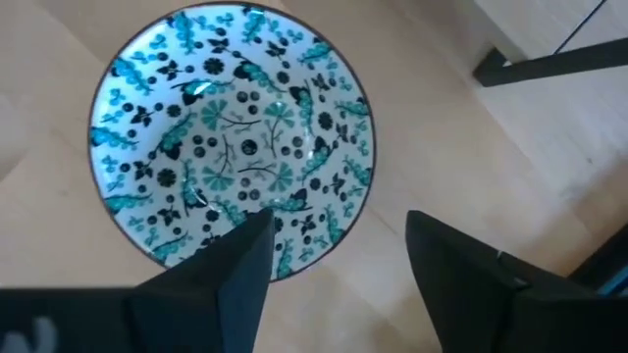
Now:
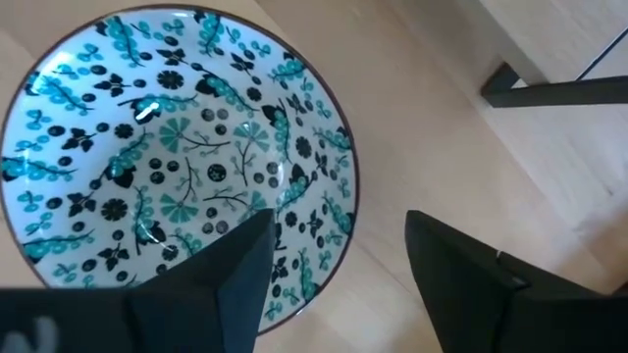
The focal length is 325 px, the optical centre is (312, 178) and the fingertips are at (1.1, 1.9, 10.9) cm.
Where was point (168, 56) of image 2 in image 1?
[215, 45]
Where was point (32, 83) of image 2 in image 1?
[116, 66]
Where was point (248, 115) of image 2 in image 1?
[277, 96]
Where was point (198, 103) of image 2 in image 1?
[234, 86]
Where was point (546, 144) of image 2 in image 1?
[531, 118]
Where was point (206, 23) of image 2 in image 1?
[251, 15]
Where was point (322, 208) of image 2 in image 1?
[343, 170]
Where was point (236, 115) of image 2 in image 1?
[267, 96]
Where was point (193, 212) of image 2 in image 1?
[230, 182]
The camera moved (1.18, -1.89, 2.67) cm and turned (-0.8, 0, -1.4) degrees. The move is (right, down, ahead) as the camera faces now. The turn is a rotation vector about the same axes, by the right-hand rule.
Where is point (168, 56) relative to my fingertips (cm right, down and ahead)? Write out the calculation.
Match in image 1: (215, 45)
Lens distortion: small
Corrected for the turn = (215, 45) rotated by (0.8, 0, 1.4) degrees = (218, 37)
Disparity in x = 218 - 168 = 50 px
Pixels from centre = 218 - 312 = -94 px
Depth = (focal length * move right - pixels from centre * move ahead) / disparity = (325 * 1.18 - (-94) * 2.67) / 50 = (383.5 - (-250.98)) / 50 = 634.48 / 50 = 12.7 cm
Right of the camera = (x - centre x) * depth / focal length = (168 - 312) * 12.7 / 325 = -5.6 cm
Down from the camera = (y - centre y) * depth / focal length = (56 - 178) * 12.7 / 325 = -4.8 cm
From the fingertips = (right, down, depth) - fingertips = (-5.6, -4.8, 12.7) - (1.1, 1.9, 10.9) = (-6.7, -6.7, 1.8) cm
Between the fingers? no
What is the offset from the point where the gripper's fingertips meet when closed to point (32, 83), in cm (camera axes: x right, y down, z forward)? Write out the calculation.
Match in image 1: (116, 66)
Lens distortion: small
Corrected for the turn = (116, 66) rotated by (0.8, 0, 1.4) degrees = (118, 56)
Disparity in x = 118 - 32 = 86 px
Pixels from centre = 118 - 312 = -194 px
Depth = (focal length * move right - pixels from centre * move ahead) / disparity = (325 * 1.18 - (-194) * 2.67) / 86 = (383.5 - (-517.98)) / 86 = 901.48 / 86 = 10.5 cm
Right of the camera ≈ -9.2 cm
Down from the camera ≈ -3.1 cm
From the fingertips = (right, down, depth) - fingertips = (-9.2, -3.1, 10.5) - (1.1, 1.9, 10.9) = (-10.3, -5.0, -0.4) cm
Between the fingers? no
